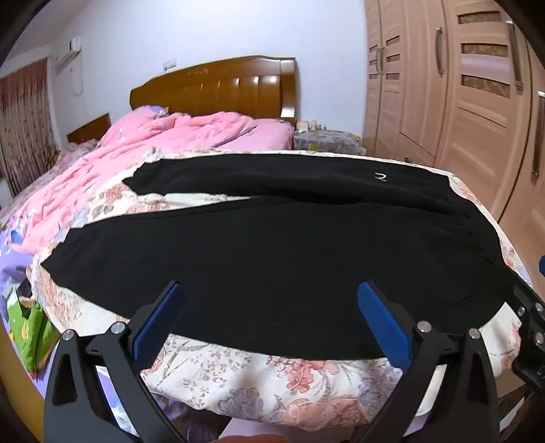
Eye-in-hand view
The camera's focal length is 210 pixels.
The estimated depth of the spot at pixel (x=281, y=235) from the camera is 0.292m.
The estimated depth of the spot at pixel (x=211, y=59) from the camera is 1.445m.
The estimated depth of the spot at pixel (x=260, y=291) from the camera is 0.222m.
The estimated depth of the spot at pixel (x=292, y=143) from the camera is 1.461m.
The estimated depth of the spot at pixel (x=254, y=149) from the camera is 0.978m.
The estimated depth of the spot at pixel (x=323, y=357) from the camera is 0.161m.
